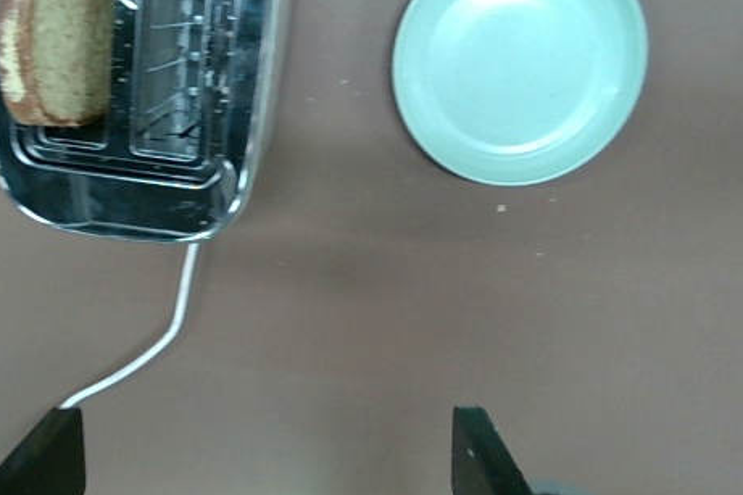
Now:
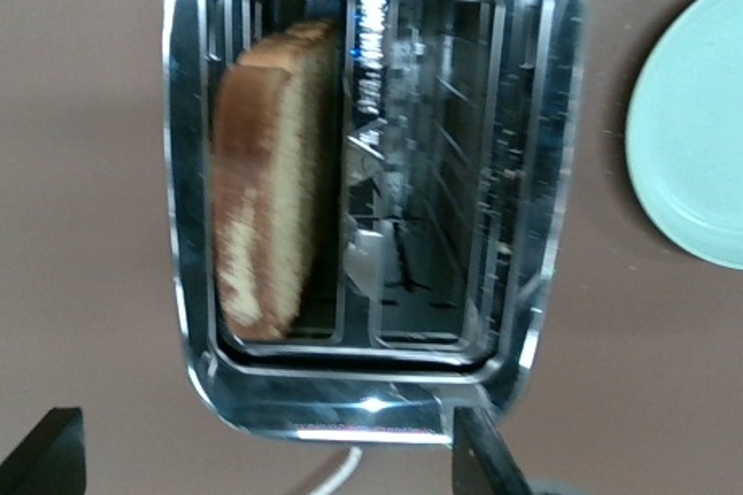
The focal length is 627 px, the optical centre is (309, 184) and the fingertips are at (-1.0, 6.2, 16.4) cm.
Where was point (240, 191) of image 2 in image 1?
out of view
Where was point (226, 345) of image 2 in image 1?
[24, 148]
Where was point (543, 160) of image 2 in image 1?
[246, 22]
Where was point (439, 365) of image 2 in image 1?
[177, 174]
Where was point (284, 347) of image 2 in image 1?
[64, 149]
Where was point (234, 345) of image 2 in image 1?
[30, 150]
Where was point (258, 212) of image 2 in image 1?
[21, 12]
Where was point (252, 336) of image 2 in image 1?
[25, 115]
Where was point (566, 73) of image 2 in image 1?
out of view
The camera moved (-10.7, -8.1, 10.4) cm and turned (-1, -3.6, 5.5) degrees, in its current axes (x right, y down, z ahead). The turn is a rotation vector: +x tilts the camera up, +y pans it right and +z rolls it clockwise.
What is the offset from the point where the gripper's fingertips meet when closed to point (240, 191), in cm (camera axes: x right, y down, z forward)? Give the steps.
Same point in image 1: out of view, so can't triangulate
Depth by eye ≈ 18.8 cm
Right of the camera = (x - centre x) × depth / focal length = (240 - 309) × 18.8 / 627 = -2.1 cm
Down from the camera = (y - centre y) × depth / focal length = (191 - 184) × 18.8 / 627 = 0.2 cm
From the fingertips = (right, down, depth) - fingertips = (-2.1, 0.2, 18.8) - (-1.0, 6.2, 16.4) = (-1.1, -6.0, 2.4) cm
Between the fingers? no
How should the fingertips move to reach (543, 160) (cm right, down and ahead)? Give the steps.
Same point in image 1: (246, 22)
Lens distortion: small
Without the rotation = (246, 22) rotated by (1, 3.6, -5.5) degrees = (270, 16)
Disparity in x = 270 - 543 = -273 px
Pixels from centre = 270 - 309 = -39 px
Depth = (focal length × move right - pixels from centre × move ahead) / disparity = (627 × (-10.7) - (-39) × 10.4) / (-273) = (-6708.9 - (-405.6)) / (-273) = -6303.3 / (-273) = 23.1 cm
Right of the camera = (x - centre x) × depth / focal length = (543 - 309) × 23.1 / 627 = 8.6 cm
Down from the camera = (y - centre y) × depth / focal length = (160 - 184) × 23.1 / 627 = -0.9 cm
From the fingertips = (right, down, depth) - fingertips = (8.6, -0.9, 23.1) - (-1.0, 6.2, 16.4) = (9.6, -7.1, 6.7) cm
Between the fingers? no
